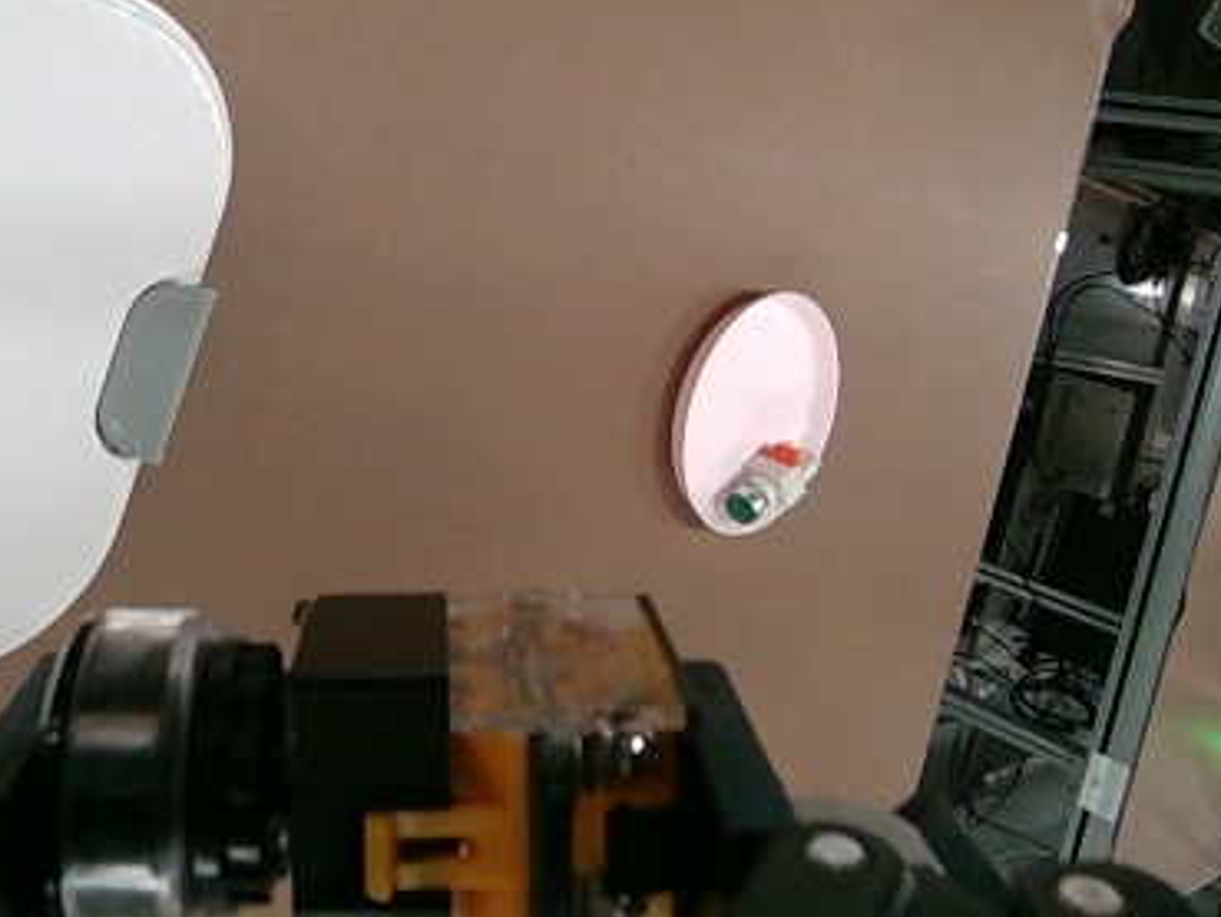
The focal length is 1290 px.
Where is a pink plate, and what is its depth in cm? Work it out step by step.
Position in the image: (762, 379)
Endpoints: (709, 528), (802, 294)
Span in pixels = √((802 - 709)² + (528 - 294)²) = 252 px
True span ≈ 18.3 cm
Depth = focal length · true span / span in pixels = 1290 · 18.3 / 252 = 93.7 cm
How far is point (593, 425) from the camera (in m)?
0.836
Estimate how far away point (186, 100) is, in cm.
43.7
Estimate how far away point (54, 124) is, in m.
0.409
